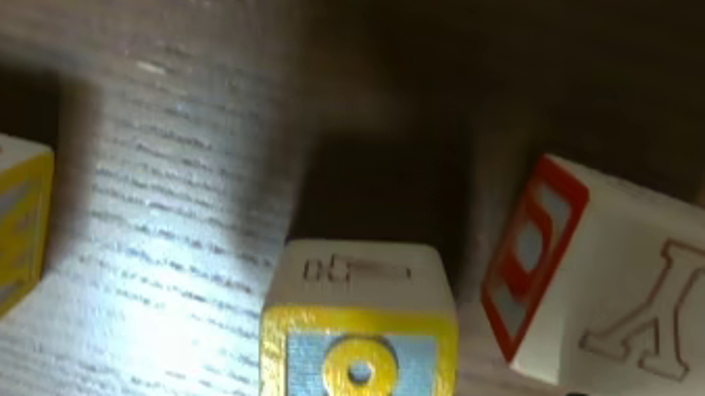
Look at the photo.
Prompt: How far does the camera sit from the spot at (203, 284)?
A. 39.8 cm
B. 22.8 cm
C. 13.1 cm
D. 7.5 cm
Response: C

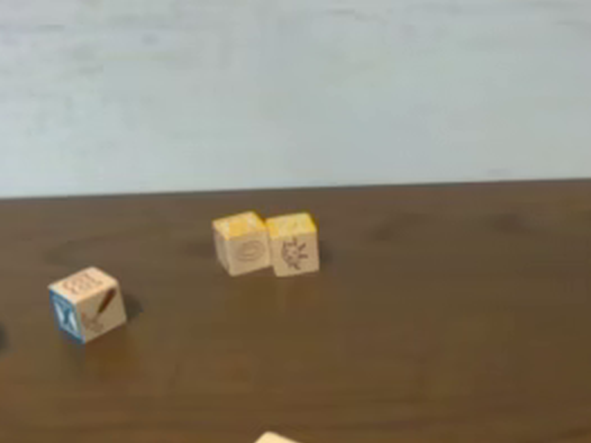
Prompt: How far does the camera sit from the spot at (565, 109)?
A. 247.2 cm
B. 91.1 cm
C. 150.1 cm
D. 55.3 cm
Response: D

